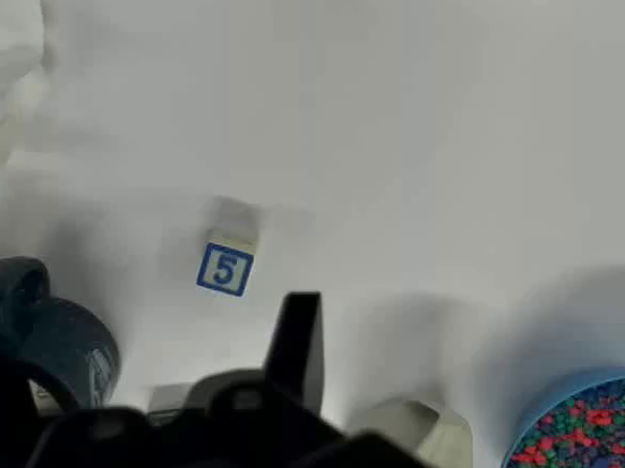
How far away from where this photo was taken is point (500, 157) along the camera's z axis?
49.2 cm

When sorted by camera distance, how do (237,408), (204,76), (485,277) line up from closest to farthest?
(237,408) → (204,76) → (485,277)

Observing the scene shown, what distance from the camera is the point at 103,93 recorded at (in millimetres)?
489

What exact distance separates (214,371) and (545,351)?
227 mm

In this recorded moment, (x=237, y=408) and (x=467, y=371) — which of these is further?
(x=467, y=371)

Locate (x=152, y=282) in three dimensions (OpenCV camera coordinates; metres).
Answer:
(-0.103, 0.031, 0.527)

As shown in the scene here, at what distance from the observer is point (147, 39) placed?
47.8 centimetres

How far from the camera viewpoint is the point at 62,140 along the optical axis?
0.499 m

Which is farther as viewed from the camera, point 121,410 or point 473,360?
point 473,360

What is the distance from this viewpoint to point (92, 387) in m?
0.483

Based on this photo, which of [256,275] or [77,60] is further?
[256,275]

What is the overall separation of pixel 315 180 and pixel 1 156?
0.629 ft

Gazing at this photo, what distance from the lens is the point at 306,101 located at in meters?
0.486

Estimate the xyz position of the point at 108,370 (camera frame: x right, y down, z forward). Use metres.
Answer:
(-0.129, 0.087, 0.522)

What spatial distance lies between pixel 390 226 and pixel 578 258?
12.8cm

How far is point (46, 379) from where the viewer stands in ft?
1.465

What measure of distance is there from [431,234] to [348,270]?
0.060m

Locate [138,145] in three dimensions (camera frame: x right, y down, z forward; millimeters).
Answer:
(-106, -55, 498)

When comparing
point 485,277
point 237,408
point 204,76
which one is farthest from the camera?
point 485,277

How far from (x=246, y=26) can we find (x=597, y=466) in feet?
1.200

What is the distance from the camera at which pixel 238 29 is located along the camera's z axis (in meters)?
0.474

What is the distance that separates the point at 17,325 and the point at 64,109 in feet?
0.431

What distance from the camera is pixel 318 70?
480 millimetres
